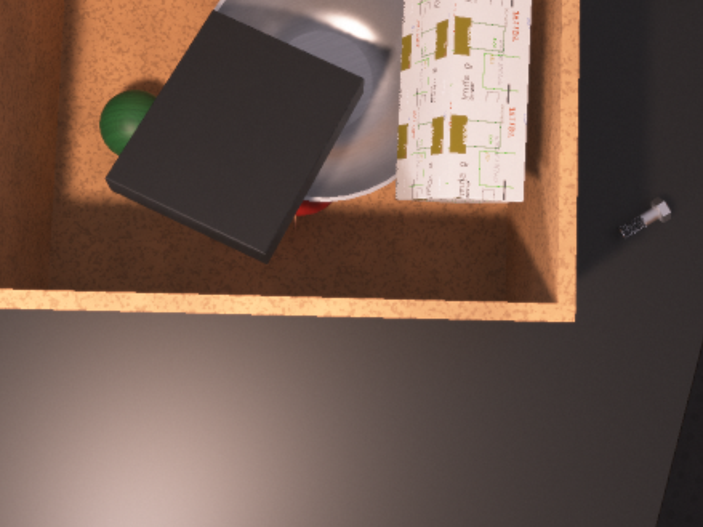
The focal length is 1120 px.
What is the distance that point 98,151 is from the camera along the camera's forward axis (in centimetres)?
94.4

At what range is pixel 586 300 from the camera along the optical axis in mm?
951

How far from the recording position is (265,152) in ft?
2.527

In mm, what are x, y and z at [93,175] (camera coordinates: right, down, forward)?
(-212, -73, 944)

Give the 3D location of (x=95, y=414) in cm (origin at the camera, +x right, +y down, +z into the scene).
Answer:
(-20.7, 12.2, 93.8)

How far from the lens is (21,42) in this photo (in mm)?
828

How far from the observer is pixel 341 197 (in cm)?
83.5

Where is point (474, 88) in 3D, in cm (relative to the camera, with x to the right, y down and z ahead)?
(8.2, -11.6, 73.6)

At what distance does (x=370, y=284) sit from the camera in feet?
3.099

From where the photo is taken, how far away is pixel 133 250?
3.089 feet

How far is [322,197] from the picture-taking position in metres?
0.834

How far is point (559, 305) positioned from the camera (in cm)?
73.0
